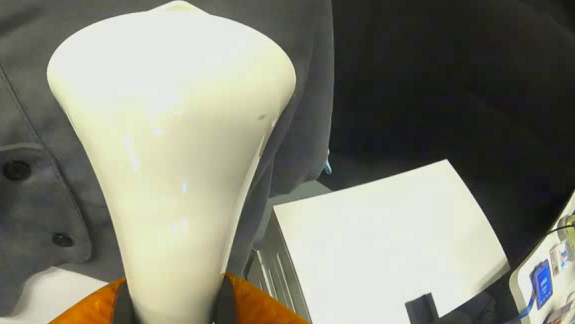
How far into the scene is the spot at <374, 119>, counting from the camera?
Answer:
1.054 meters
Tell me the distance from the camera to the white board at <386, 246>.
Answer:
0.623 meters
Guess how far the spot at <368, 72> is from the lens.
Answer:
0.989 meters
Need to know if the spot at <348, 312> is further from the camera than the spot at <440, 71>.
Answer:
Nope
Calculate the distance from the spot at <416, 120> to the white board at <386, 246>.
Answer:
0.504 meters
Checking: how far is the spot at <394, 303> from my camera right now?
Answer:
0.562 meters
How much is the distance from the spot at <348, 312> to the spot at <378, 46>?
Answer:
0.810 meters
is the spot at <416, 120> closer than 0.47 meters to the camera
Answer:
Nope
